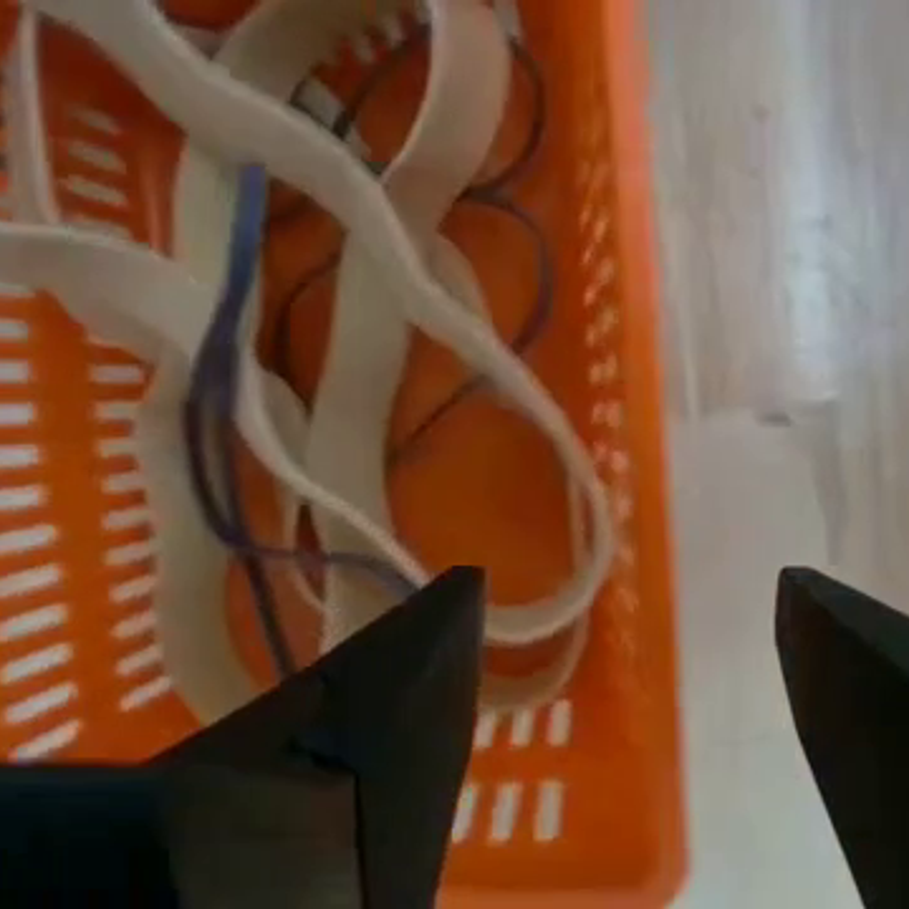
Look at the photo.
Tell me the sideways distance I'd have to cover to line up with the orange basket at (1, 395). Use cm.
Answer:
left: 10.2 centimetres
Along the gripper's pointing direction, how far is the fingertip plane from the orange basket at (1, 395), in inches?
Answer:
1.3 inches
